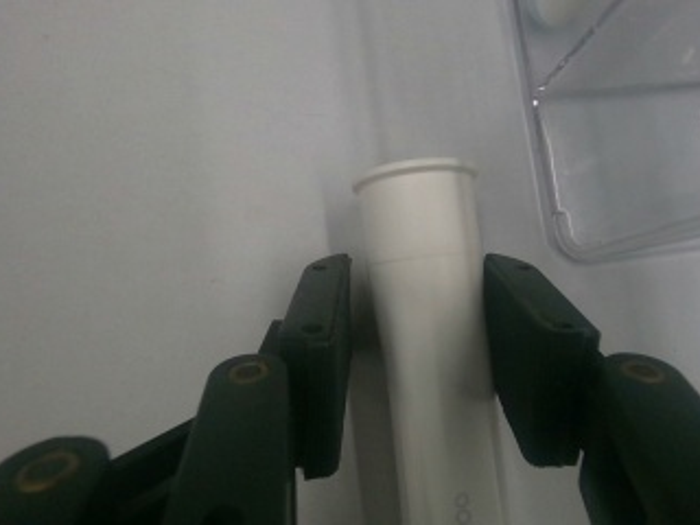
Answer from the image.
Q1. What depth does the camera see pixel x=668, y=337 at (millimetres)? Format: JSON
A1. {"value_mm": 115}

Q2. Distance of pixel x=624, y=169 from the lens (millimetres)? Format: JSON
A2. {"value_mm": 120}

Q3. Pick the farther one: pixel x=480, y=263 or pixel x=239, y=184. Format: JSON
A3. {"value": "pixel x=239, y=184"}

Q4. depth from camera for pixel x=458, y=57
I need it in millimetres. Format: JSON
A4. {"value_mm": 121}

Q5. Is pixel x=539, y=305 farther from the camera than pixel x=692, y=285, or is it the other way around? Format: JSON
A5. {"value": "pixel x=692, y=285"}

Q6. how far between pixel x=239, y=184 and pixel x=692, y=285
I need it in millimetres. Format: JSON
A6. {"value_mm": 116}

